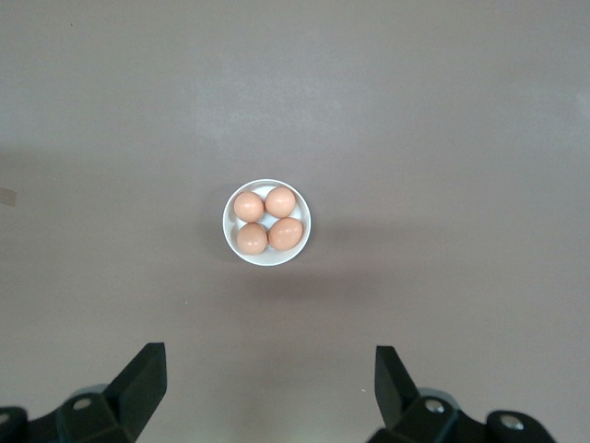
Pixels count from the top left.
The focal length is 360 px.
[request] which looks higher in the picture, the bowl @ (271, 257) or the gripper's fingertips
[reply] In the picture, the bowl @ (271, 257) appears higher than the gripper's fingertips.
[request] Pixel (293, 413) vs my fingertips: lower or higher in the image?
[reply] Pixel (293, 413) is lower in the image.
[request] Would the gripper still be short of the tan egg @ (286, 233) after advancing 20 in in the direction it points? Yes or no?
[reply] no
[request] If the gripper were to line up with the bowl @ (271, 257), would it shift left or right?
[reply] The answer is left.
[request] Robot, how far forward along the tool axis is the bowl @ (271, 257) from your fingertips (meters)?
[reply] Approximately 0.34 m.
